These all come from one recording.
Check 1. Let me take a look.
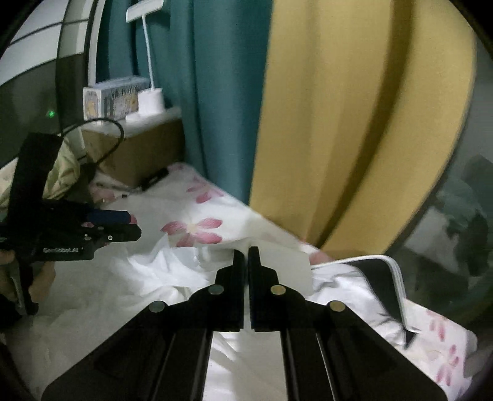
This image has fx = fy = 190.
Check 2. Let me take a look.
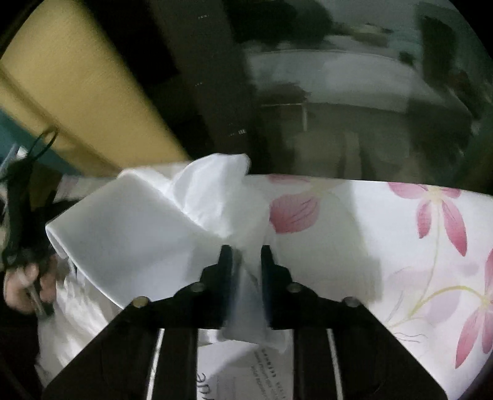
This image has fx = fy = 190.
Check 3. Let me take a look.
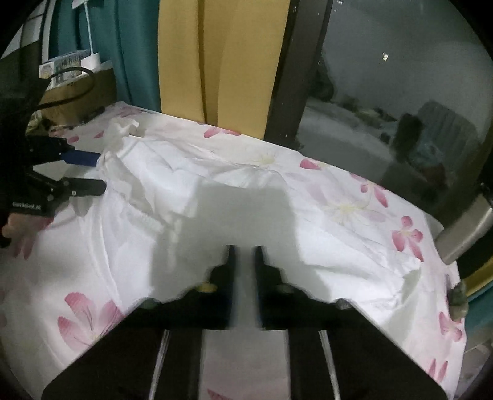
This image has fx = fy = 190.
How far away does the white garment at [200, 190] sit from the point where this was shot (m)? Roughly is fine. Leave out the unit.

0.18

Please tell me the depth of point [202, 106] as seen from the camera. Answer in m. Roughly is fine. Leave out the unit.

0.34

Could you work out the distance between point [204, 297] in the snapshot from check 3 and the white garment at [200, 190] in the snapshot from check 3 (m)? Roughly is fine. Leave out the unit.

0.12

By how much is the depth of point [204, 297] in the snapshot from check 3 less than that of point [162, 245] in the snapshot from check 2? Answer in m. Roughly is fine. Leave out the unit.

0.06

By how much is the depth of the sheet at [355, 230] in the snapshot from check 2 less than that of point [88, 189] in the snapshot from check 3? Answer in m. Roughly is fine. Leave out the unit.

0.02

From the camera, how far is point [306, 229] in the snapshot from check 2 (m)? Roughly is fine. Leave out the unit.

0.13

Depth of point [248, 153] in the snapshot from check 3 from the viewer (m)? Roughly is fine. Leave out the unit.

0.32

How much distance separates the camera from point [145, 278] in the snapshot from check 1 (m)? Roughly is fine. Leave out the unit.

0.22

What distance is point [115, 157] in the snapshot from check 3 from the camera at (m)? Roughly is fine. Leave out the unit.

0.19

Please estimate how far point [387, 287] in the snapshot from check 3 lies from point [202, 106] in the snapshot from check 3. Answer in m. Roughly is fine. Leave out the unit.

0.43

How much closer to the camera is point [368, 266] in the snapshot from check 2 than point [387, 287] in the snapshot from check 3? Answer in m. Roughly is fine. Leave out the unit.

0.06

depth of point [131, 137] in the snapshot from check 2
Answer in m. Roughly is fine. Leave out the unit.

0.15

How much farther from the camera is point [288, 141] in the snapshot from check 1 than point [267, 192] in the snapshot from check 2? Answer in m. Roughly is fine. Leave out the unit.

0.09

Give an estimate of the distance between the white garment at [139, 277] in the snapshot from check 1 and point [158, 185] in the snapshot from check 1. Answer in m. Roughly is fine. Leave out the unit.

0.24

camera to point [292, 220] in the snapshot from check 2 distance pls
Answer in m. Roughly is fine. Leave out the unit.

0.13

